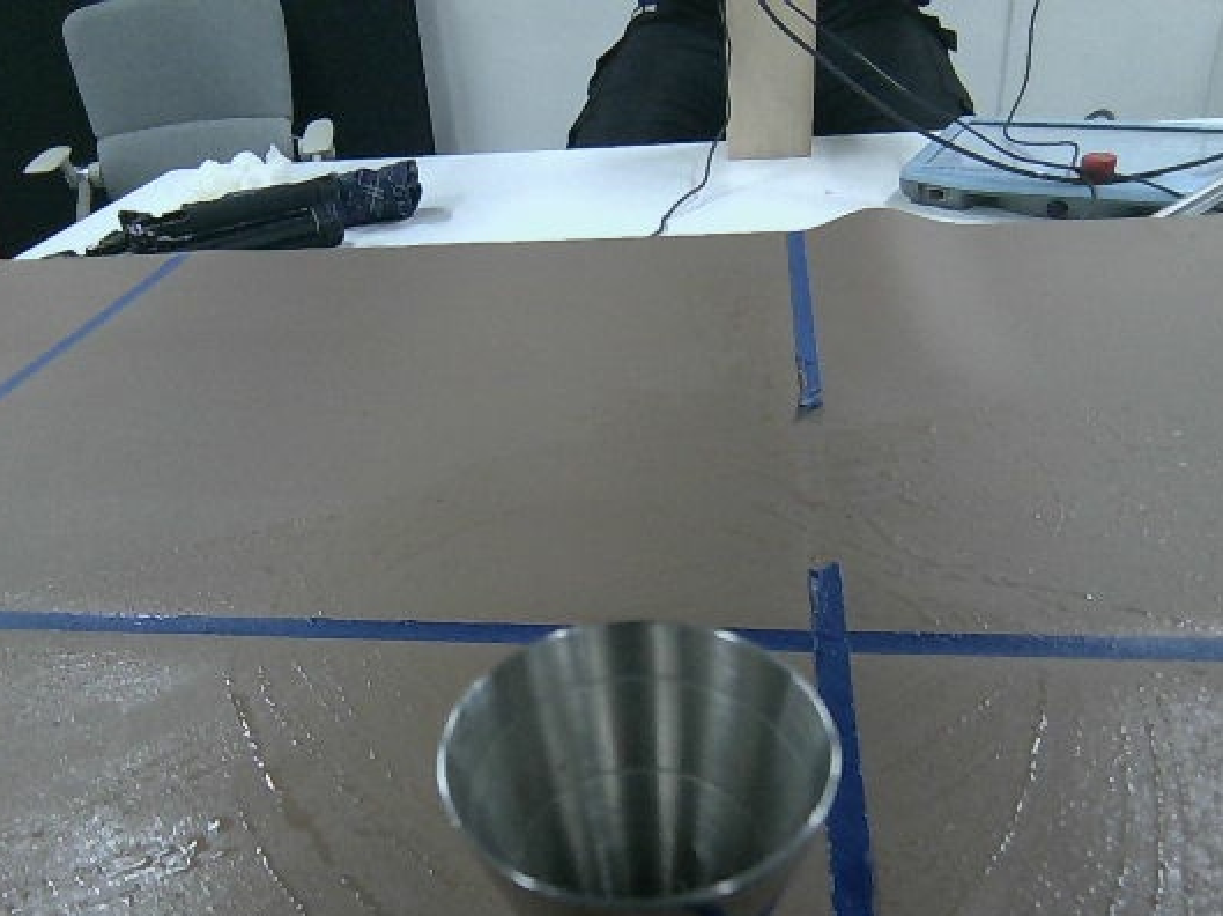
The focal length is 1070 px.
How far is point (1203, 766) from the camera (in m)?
0.271
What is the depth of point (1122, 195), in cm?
90.1
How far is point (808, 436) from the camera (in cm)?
43.7
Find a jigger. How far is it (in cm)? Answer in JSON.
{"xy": [641, 773], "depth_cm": 14.8}
